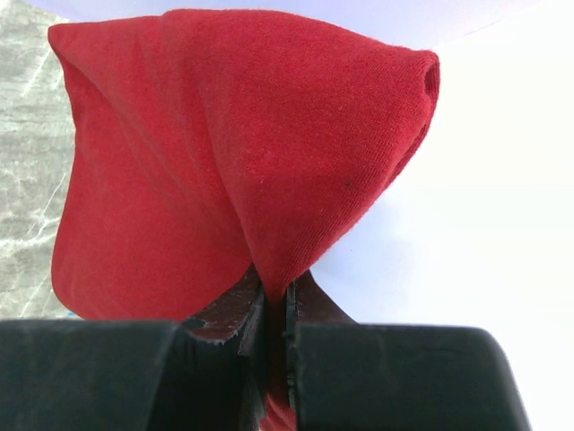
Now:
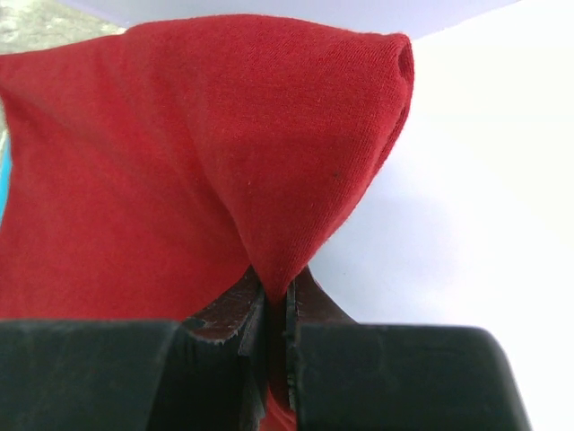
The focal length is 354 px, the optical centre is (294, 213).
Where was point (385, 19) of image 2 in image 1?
hidden
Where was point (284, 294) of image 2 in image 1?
on the gripper
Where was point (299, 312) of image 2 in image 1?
on the gripper
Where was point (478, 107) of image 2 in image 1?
[447, 109]
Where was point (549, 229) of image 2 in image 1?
[500, 192]
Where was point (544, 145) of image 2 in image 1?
[493, 132]
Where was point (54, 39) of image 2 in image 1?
hidden
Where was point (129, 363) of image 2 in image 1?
on the gripper
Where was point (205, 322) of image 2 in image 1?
on the gripper
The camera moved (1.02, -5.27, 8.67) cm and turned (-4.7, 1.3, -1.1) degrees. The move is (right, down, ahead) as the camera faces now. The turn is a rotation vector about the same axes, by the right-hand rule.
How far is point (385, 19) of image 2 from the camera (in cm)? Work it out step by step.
Same point in image 1: hidden, so can't triangulate
Depth by eye ≈ 28.5 cm
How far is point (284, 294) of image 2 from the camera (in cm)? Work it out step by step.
Same point in image 1: it moves with the camera, so can't triangulate
Depth by eye ≈ 9.8 cm
